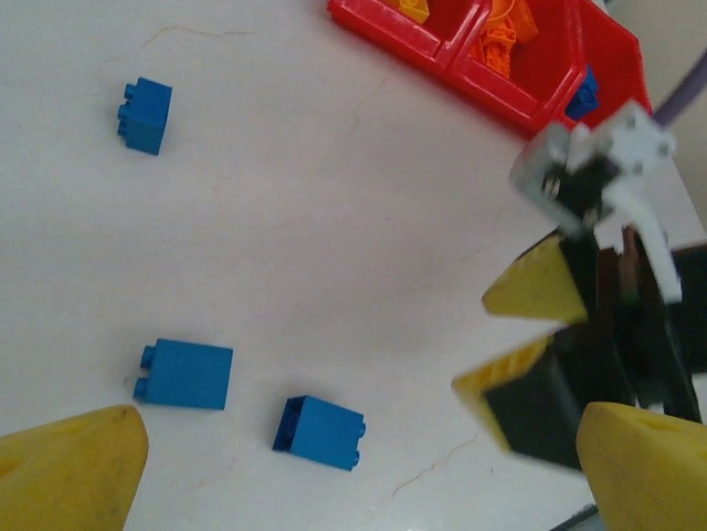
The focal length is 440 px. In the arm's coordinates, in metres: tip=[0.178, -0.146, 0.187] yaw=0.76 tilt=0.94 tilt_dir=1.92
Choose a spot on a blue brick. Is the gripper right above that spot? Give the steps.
Blue brick: pixel (144, 113)
Spot straight below the gripper: (207, 436)
Gap right in the image ≈ -0.063 m
Gap up in the image ≈ 0.173 m
Image right, in the arm's axes = (cos(yaw), sin(yaw)) = (cos(0.76), sin(0.76)) = (0.725, 0.689)
Image up, in the arm's axes = (-sin(yaw), cos(yaw)) = (-0.689, 0.725)
Move = gap right * image right + gap up * image up = -0.063 * (0.725, 0.689) + 0.173 * (-0.689, 0.725) = (-0.165, 0.082) m
Goal = tip + move = (0.178, -0.146) + (-0.165, 0.082) = (0.013, -0.064) m
Length of the move = sqrt((-0.165)^2 + 0.082^2) = 0.184 m
Lined up (within 0.02 m)? 0.184 >= 0.02, so no
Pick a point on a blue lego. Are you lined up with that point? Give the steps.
Blue lego: pixel (317, 430)
Spot straight below the gripper: (207, 436)
Gap right in the image ≈ 0.053 m
Gap up in the image ≈ 0.003 m
Image right, in the arm's axes = (cos(yaw), sin(yaw)) = (cos(0.76), sin(0.76)) = (0.725, 0.689)
Image up, in the arm's axes = (-sin(yaw), cos(yaw)) = (-0.689, 0.725)
Move = gap right * image right + gap up * image up = 0.053 * (0.725, 0.689) + 0.003 * (-0.689, 0.725) = (0.036, 0.039) m
Goal = tip + move = (0.178, -0.146) + (0.036, 0.039) = (0.214, -0.107) m
Length of the move = sqrt(0.036^2 + 0.039^2) = 0.053 m
Lined up (within 0.02 m)? 0.053 >= 0.02, so no
